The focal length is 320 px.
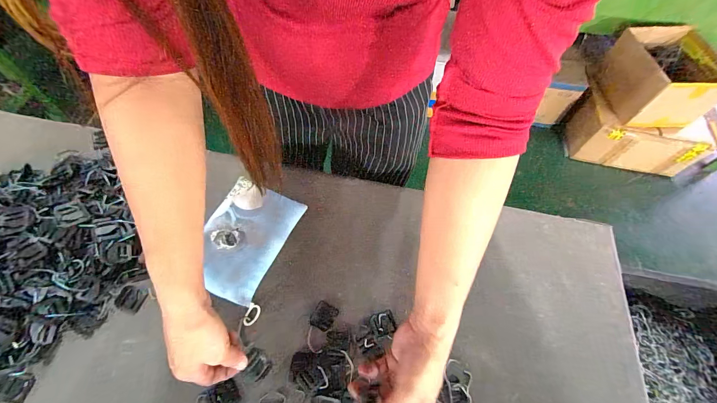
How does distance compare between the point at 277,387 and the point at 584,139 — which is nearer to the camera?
the point at 277,387

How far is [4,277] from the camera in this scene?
38.1cm

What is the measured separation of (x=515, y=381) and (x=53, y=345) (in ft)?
1.87

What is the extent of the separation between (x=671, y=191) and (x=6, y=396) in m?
1.92

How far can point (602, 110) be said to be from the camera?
1197 mm

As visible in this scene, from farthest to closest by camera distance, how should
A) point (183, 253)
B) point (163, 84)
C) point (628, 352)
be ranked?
point (628, 352) > point (183, 253) > point (163, 84)

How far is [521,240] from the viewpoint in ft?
1.60

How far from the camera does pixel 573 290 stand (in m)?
0.46

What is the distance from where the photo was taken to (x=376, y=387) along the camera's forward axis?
0.33 metres

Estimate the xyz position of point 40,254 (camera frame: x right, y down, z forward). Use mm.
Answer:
(-390, 64, 393)

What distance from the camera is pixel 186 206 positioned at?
0.991 ft

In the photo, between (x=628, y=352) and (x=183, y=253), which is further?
(x=628, y=352)

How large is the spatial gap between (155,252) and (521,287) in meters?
0.46

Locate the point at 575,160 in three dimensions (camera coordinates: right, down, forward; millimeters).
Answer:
(867, -164, 1280)

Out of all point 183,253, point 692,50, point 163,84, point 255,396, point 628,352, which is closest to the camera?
point 163,84

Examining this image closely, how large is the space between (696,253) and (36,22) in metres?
2.43

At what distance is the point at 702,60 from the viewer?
1.12m

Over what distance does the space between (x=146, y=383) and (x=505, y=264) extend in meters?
0.50

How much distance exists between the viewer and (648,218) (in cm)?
125.5

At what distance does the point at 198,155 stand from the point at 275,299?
0.22 m

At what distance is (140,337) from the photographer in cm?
40.9

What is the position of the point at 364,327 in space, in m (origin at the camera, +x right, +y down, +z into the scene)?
(0.008, 0.164, 0.417)

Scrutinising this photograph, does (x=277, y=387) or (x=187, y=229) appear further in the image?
(x=277, y=387)
